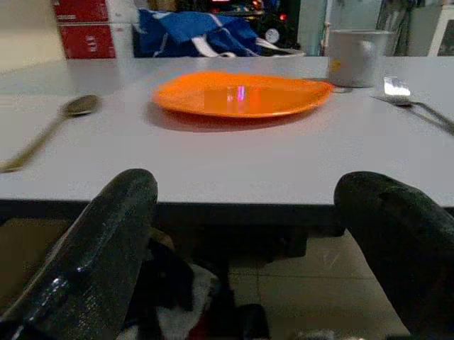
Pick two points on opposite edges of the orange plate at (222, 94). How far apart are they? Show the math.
Real size ≈ 20.5 cm
Endpoints: (157, 90), (324, 101)
Size in the image = √((324 − 157)² + (101 − 90)²) = 167 px
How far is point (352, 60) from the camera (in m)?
0.41
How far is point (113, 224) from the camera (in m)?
0.07
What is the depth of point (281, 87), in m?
0.41
